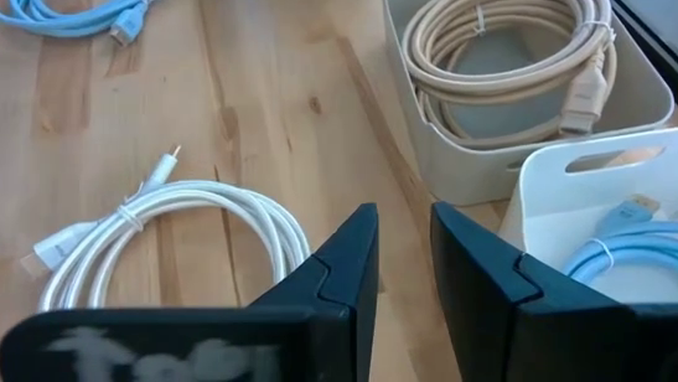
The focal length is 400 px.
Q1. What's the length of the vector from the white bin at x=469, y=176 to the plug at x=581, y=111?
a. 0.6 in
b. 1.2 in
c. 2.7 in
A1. c

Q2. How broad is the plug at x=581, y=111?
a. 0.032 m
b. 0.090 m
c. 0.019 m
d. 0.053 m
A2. c

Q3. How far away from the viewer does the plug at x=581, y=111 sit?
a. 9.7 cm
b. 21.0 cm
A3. b

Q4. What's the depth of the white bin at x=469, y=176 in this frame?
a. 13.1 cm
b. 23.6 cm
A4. b

